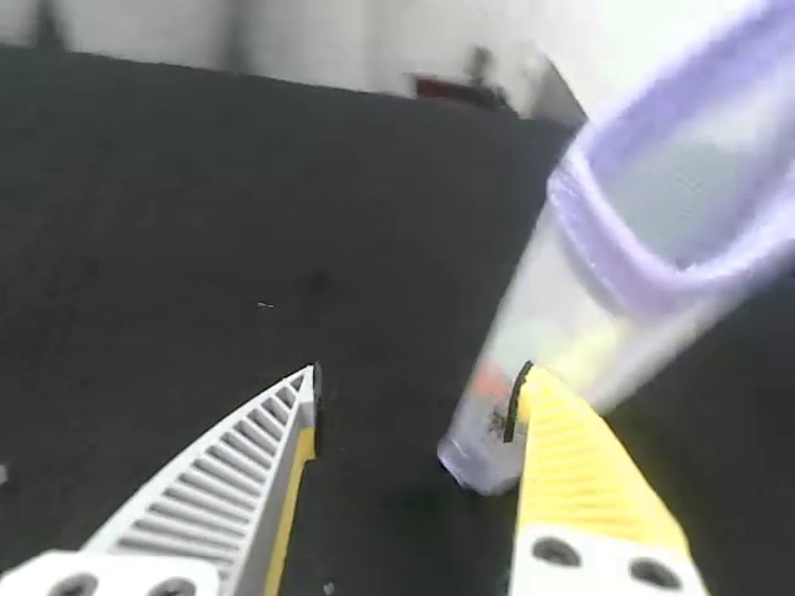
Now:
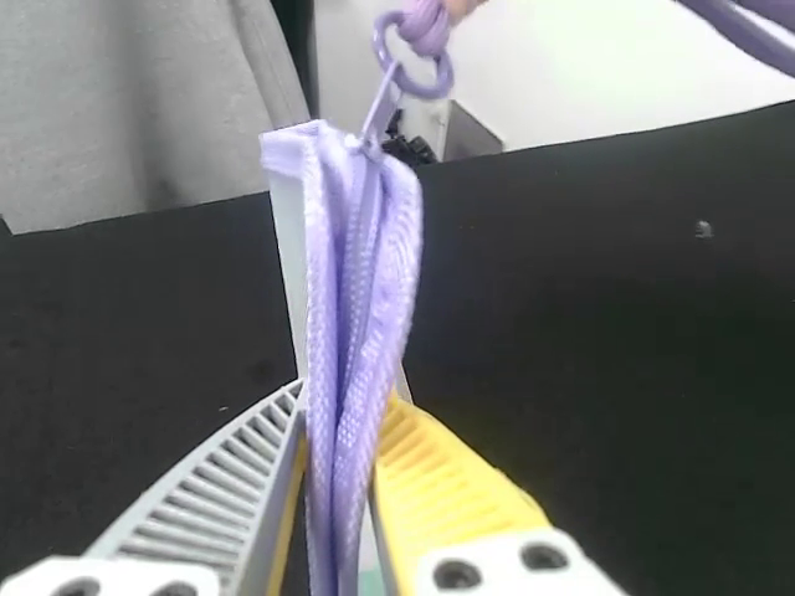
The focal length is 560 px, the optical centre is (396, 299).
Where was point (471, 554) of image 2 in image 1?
on the gripper
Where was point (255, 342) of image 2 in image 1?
[307, 245]
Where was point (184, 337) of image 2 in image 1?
[233, 217]
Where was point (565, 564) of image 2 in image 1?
on the gripper
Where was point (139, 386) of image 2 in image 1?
[176, 256]
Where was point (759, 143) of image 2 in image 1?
out of view
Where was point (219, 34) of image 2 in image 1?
out of view
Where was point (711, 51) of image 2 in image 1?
out of view
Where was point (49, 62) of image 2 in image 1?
out of view
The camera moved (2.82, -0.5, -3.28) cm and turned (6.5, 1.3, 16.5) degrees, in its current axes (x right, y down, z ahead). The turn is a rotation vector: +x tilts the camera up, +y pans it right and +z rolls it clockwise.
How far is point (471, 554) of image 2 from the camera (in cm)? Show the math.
Same point in image 1: it moves with the camera, so can't triangulate
Estimated depth ≈ 7.7 cm
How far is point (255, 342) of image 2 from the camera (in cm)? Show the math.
Same point in image 1: (307, 245)
Lens distortion: small
Corrected for the turn = (307, 245) rotated by (-6.5, -1.3, -16.5) degrees = (292, 337)
Parallax in x = 292 - 255 = 37 px
Pixels from centre = 292 - 396 = -104 px
Depth = (focal length × move right - pixels from centre × move ahead) / parallax = (560 × 2.82 - (-104) × (-3.28)) / 37 = (1579.2 - 341.12) / 37 = 1238.08 / 37 = 33.5 cm
